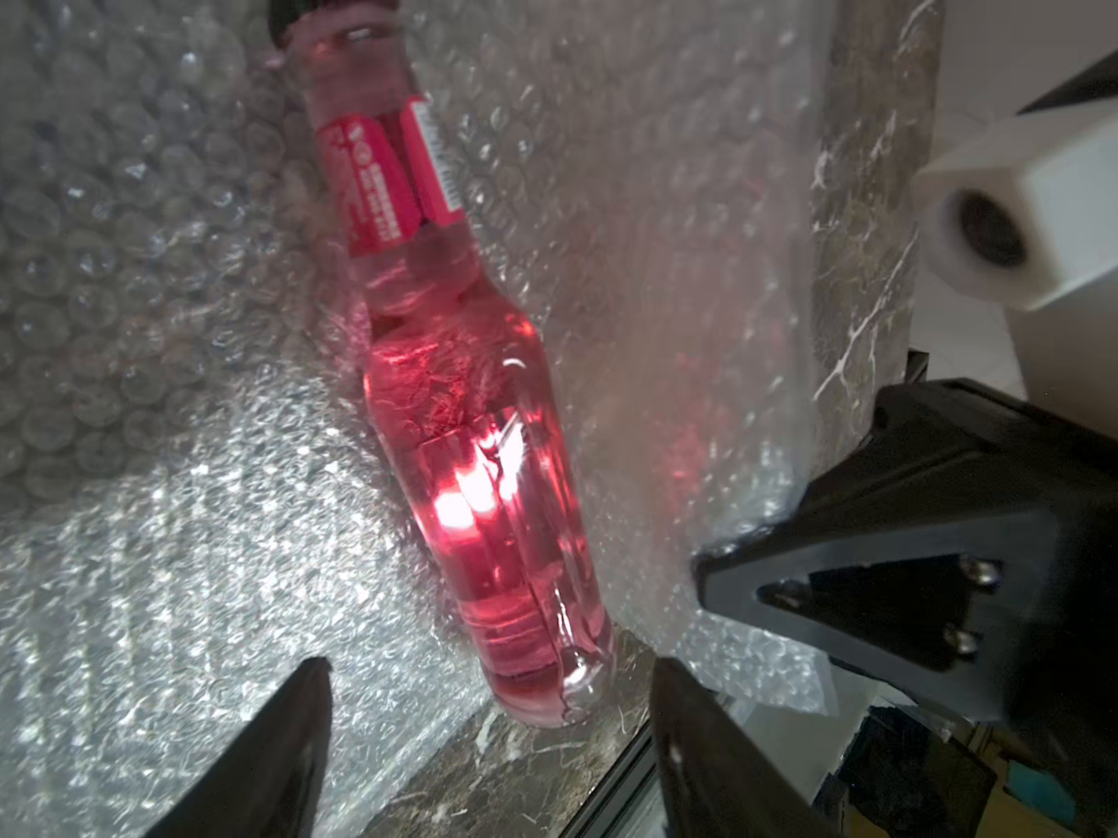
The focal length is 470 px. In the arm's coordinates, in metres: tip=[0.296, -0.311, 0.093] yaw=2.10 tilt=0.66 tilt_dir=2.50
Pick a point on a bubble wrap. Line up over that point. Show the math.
Bubble wrap: at (120, 522)
Spot straight below the gripper: (349, 530)
Error right in the image: about -0.060 m
Error up in the image: about 0.019 m
Image right, in the arm's axes = (cos(yaw), sin(yaw)) = (cos(2.10), sin(2.10)) = (-0.505, 0.863)
Image up, in the arm's axes = (-sin(yaw), cos(yaw)) = (-0.863, -0.505)
Move = error right * image right + error up * image up = -0.060 * (-0.505, 0.863) + 0.019 * (-0.863, -0.505) = (0.014, -0.061) m
Goal = tip + move = (0.296, -0.311) + (0.014, -0.061) = (0.310, -0.372) m
Distance to move = sqrt(0.014^2 + (-0.061)^2) = 0.063 m
Lined up before the move (within 0.02 m)? 0.063 >= 0.02, so no
